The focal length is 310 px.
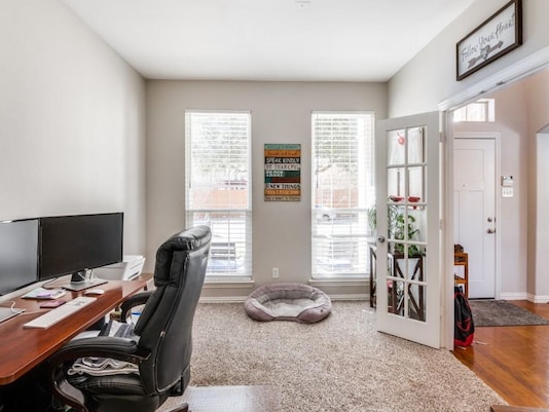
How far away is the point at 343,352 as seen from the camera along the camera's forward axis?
2.61m

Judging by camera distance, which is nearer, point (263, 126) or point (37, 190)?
point (37, 190)

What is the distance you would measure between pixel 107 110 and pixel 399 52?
296 cm

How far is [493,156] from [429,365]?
9.84ft

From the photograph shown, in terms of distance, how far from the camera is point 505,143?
3981mm

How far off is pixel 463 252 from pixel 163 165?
391cm

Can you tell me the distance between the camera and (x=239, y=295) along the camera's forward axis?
3.91 meters

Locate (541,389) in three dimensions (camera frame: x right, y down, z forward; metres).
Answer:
(1.87, 1.29, 2.10)

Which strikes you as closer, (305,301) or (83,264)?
(83,264)

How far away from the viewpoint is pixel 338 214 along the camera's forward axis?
3.95 metres

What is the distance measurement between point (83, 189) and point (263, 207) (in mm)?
1954

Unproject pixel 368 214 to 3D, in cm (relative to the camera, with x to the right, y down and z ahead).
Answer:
(120, 11, 387)

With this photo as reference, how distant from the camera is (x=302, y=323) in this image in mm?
3197

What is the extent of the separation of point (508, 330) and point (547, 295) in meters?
1.33

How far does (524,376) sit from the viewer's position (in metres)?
2.26

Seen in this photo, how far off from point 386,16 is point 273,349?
9.72 feet

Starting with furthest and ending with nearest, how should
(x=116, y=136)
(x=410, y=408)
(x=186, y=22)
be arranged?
(x=116, y=136)
(x=186, y=22)
(x=410, y=408)

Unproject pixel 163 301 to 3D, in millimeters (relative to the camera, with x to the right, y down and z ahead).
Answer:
(-458, 398, 1281)

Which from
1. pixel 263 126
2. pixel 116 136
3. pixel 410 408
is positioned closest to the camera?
pixel 410 408

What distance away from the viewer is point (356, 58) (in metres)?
3.24

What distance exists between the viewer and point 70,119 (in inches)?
95.6

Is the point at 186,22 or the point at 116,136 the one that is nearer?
the point at 186,22

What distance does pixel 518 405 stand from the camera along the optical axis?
1951 millimetres
